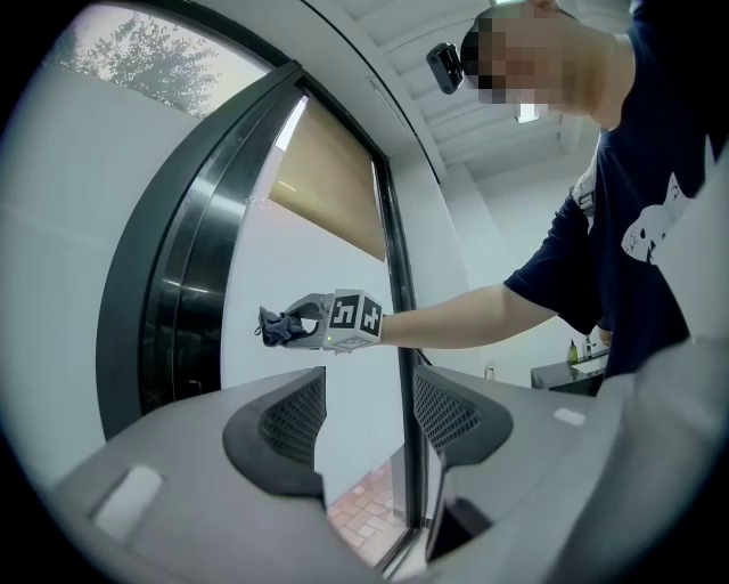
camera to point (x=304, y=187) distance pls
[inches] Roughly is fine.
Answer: 19
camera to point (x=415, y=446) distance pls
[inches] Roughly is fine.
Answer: 24
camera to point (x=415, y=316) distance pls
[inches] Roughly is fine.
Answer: 12
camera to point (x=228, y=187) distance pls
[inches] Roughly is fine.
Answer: 11
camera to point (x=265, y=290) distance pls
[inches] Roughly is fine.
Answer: 14
